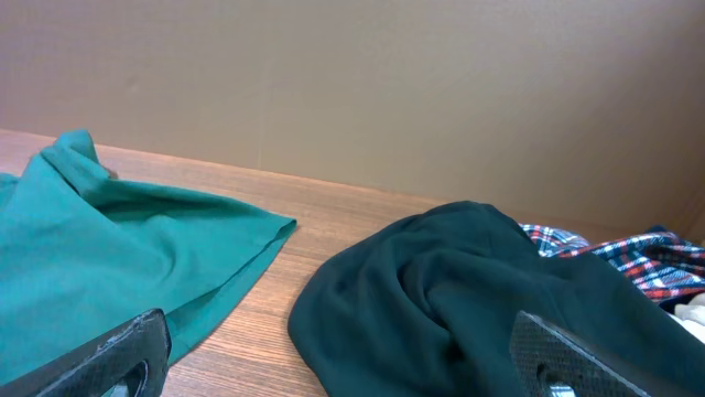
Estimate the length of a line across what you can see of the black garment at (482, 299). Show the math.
True size ≈ 26.9 cm
Opposite edges: (297, 299), (648, 299)
Apparent size = 648 - 297 = 351 px
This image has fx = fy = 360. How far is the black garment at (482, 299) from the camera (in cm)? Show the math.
Distance = focal length × true size / apparent size = 360 × 26.9 / 351 = 27.6 cm
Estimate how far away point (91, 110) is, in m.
0.639
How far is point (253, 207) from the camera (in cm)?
49.1
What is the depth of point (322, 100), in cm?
57.6
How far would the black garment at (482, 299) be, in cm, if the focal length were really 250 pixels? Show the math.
Distance = focal length × true size / apparent size = 250 × 26.9 / 351 = 19.2 cm
